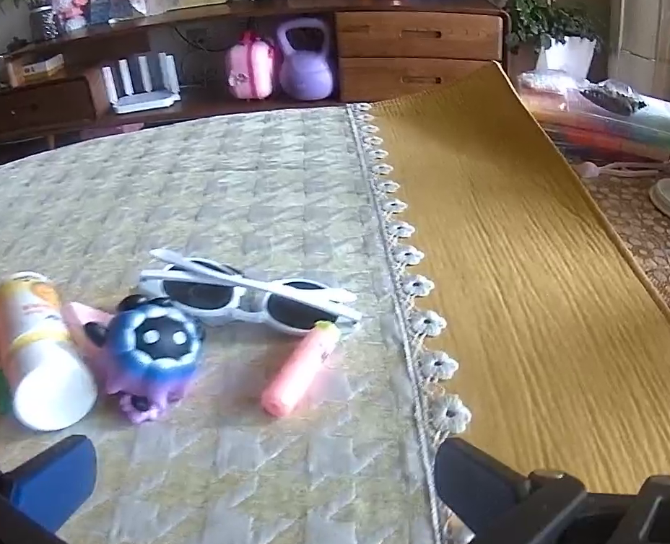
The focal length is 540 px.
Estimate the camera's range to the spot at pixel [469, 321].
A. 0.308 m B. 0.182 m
A.
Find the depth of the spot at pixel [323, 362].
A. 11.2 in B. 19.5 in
A.
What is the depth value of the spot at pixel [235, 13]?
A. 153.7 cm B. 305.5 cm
A.
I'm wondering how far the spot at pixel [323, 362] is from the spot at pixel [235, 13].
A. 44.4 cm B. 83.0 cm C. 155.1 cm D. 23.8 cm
C.
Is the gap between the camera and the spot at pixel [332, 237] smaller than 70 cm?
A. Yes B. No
A.
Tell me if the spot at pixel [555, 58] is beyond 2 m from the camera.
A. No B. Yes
A.
